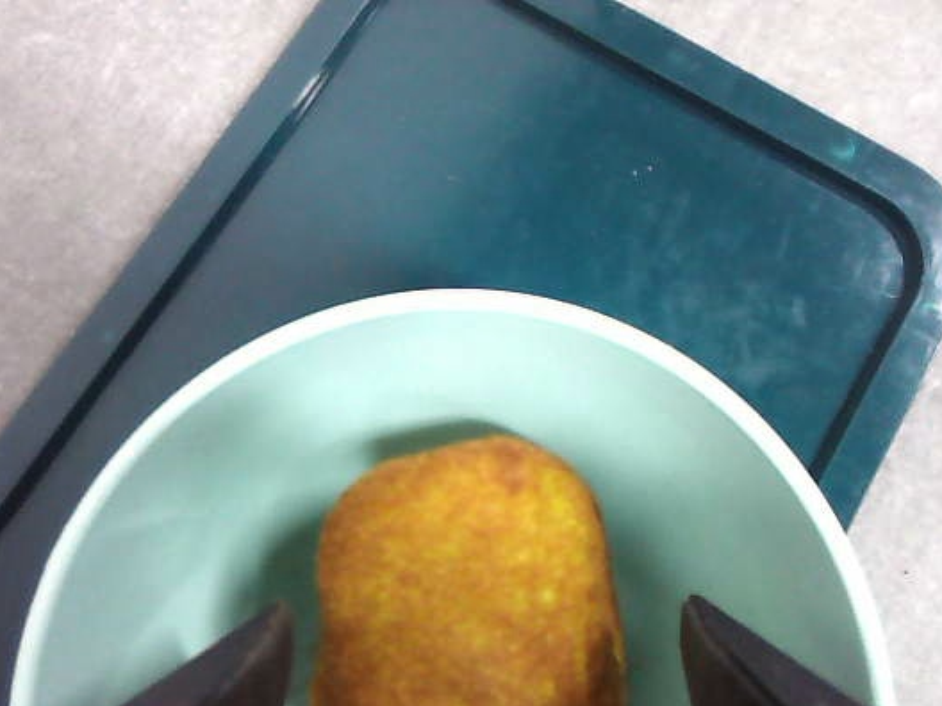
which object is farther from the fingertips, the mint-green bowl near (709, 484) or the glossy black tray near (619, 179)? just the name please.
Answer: the glossy black tray
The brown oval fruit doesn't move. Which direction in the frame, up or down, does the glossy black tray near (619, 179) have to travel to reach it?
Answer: down
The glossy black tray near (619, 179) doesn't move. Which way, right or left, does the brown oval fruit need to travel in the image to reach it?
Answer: right
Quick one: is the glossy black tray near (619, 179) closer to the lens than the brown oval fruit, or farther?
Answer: farther
